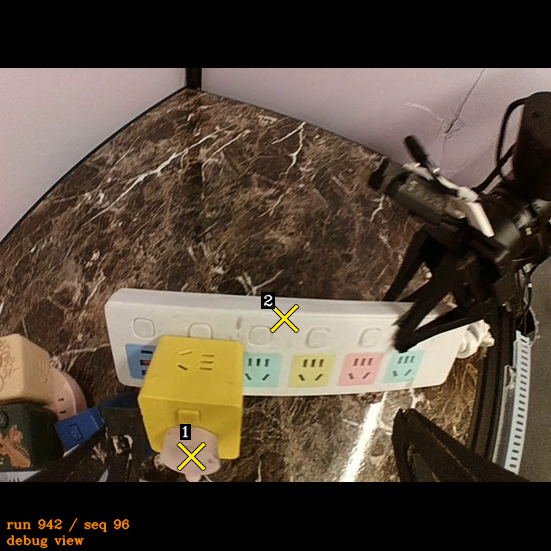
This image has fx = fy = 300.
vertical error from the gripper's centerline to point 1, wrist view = Down 4.1 centimetres.
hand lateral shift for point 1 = Left 3.9 centimetres.
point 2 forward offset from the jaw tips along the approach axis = 10.5 centimetres.
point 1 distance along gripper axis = 1.2 centimetres.
